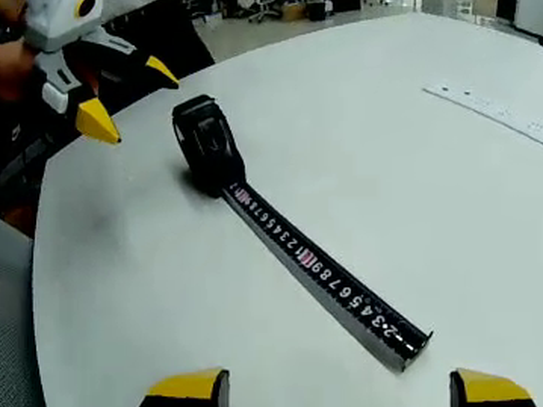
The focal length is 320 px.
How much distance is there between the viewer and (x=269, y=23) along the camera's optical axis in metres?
4.643

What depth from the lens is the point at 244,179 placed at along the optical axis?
0.313 m

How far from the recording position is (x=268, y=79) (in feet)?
1.749

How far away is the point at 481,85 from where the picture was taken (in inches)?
16.05

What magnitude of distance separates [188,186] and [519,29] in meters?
6.208

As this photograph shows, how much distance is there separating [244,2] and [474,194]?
5.857 m

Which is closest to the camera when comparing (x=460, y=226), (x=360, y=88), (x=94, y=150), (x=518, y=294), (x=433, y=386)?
(x=433, y=386)

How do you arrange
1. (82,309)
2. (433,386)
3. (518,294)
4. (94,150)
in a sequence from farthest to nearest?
(94,150)
(82,309)
(518,294)
(433,386)

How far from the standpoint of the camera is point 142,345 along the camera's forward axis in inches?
8.42

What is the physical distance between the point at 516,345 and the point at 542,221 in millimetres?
128

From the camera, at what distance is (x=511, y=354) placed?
14.4 cm

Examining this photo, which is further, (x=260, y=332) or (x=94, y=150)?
(x=94, y=150)

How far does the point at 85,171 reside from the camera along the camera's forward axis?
17.62 inches

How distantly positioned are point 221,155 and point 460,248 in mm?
221

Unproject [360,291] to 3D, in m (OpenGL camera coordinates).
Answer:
(0.055, -0.056, -0.192)

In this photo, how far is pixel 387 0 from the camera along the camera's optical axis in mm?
4644

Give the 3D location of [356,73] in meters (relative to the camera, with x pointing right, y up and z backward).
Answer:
(0.134, 0.221, -0.495)

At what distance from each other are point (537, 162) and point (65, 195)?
62.0 centimetres

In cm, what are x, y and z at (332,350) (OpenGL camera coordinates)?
(3.6, -9.2, -18.4)

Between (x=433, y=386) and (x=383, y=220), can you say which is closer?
(x=433, y=386)

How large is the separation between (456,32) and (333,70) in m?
0.459

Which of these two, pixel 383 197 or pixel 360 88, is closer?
pixel 383 197

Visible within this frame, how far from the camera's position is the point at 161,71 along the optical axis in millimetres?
300
